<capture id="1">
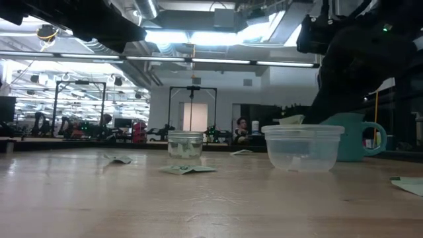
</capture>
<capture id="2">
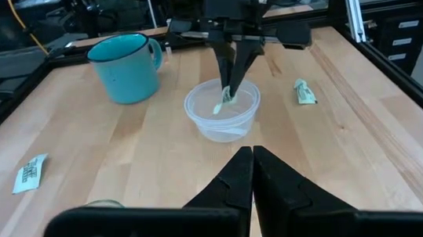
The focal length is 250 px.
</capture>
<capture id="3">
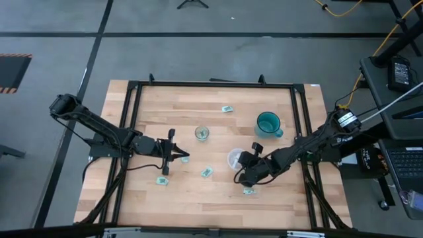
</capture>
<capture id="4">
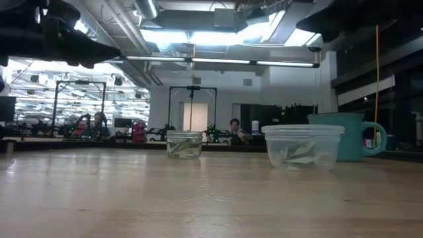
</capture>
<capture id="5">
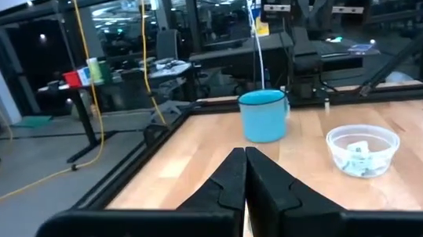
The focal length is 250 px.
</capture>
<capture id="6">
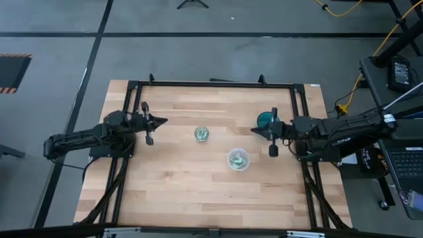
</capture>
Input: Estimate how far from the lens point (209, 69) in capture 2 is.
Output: 53.6 cm
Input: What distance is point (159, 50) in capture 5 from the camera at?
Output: 321.5 cm
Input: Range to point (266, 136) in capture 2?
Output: 36.1 cm
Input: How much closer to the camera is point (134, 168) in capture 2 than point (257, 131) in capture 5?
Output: 19.6 cm
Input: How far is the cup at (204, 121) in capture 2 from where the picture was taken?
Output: 33.2 cm
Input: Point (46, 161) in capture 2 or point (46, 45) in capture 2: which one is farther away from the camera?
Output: Point (46, 45) in capture 2
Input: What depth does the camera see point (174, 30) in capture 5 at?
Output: 303.3 cm
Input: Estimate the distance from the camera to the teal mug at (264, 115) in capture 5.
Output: 53.2 cm
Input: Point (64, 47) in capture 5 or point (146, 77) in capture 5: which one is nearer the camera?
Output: Point (146, 77) in capture 5
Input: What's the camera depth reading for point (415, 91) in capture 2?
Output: 37.5 cm
